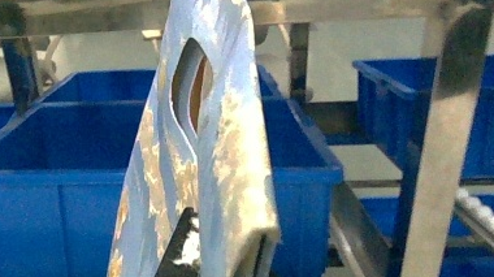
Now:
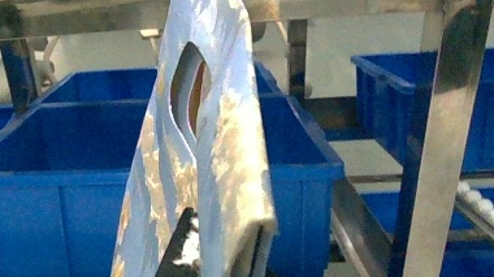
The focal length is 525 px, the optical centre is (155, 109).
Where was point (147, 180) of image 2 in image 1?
[146, 174]
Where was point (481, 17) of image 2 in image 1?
[483, 24]
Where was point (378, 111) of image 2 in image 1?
[379, 116]
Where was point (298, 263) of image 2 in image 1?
[296, 266]
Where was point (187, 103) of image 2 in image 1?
[188, 100]
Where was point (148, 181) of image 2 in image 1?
[147, 176]
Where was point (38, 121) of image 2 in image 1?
[39, 120]
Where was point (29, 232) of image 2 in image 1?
[28, 230]
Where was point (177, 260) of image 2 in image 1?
on the gripper
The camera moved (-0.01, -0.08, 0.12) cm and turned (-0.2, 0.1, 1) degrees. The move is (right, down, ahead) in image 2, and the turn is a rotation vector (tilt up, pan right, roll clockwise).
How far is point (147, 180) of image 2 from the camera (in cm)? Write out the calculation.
Same point in image 1: (146, 174)
Lens distortion: small
Without the rotation = (146, 174) rotated by (0.2, -0.1, -1) degrees = (146, 172)
Parallax in y = 172 - 180 = -8 px, too small to triangulate
Depth ~ 15.5 cm
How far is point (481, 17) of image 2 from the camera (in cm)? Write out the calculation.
Same point in image 1: (483, 24)
Lens distortion: small
Without the rotation = (483, 24) rotated by (0.2, -0.1, -1) degrees = (480, 17)
Parallax in x = 480 - 481 = -1 px, too small to triangulate
Depth ~ 40.8 cm
